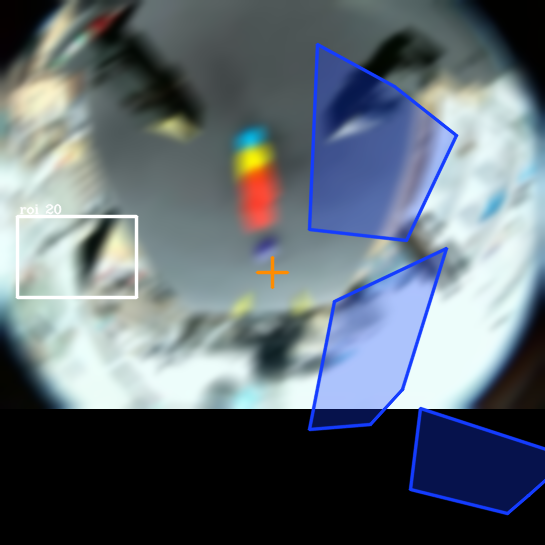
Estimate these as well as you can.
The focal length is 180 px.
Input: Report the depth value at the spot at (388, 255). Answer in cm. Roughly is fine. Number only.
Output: 163
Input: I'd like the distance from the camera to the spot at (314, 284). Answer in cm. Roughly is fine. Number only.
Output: 52
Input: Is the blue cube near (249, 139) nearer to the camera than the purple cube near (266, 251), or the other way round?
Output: blue cube
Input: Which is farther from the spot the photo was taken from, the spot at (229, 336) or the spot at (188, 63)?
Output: spot at (229, 336)
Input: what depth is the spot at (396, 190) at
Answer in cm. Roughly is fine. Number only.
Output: 34
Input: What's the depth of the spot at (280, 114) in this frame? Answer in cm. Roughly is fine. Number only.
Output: 25
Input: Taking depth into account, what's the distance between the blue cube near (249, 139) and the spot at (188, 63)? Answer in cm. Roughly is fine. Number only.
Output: 16
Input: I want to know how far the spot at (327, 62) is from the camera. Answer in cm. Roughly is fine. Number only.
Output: 20
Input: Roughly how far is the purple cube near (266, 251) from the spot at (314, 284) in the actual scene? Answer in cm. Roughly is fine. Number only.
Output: 28
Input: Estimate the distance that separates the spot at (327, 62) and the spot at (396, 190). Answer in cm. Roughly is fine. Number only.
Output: 32
